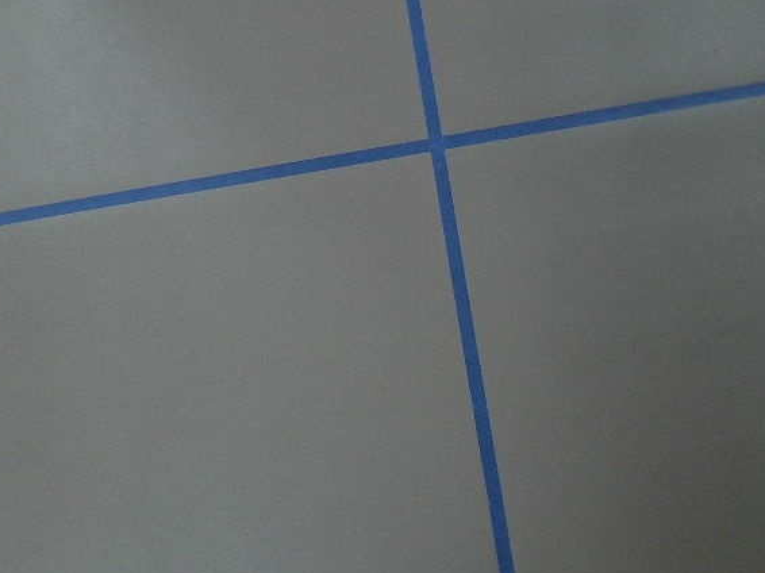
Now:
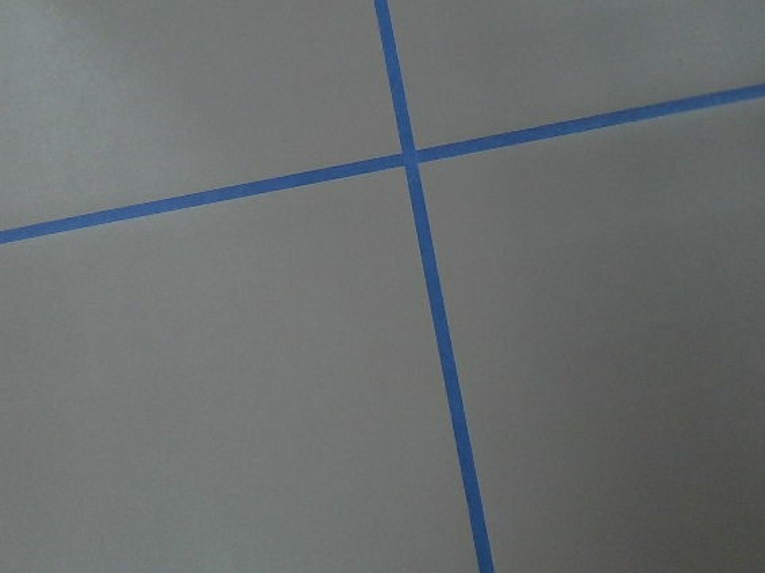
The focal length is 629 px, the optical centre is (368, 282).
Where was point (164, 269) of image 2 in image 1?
[182, 252]
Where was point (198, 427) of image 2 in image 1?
[214, 413]
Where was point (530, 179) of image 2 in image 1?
[559, 168]
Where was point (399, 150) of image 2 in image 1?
[425, 136]
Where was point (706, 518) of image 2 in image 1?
[731, 517]
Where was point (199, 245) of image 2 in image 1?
[219, 228]
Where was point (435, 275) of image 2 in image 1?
[460, 263]
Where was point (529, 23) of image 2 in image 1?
[561, 9]
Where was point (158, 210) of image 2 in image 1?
[178, 191]
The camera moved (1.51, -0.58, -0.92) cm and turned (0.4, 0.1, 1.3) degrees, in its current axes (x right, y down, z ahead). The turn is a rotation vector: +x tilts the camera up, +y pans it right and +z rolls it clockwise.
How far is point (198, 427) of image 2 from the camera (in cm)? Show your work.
Match in image 1: (214, 413)
Lens distortion: small
Corrected for the turn = (214, 413) rotated by (-0.4, -0.1, -1.3) degrees = (216, 421)
Disparity in x = 216 - 198 = 18 px
Pixels from centre = 216 - 368 = -152 px
Depth = (focal length * move right - pixels from centre * move ahead) / disparity = (629 * 1.51 - (-152) * (-0.92)) / 18 = (949.79 - 139.84) / 18 = 809.95 / 18 = 45.0 cm
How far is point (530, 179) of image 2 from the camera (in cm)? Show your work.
Match in image 1: (559, 168)
Lens distortion: small
Corrected for the turn = (559, 168) rotated by (-0.4, -0.1, -1.3) degrees = (555, 168)
Disparity in x = 555 - 530 = 25 px
Pixels from centre = 555 - 368 = 187 px
Depth = (focal length * move right - pixels from centre * move ahead) / disparity = (629 * 1.51 - 187 * (-0.92)) / 25 = (949.79 - (-172.04)) / 25 = 1121.83 / 25 = 44.9 cm
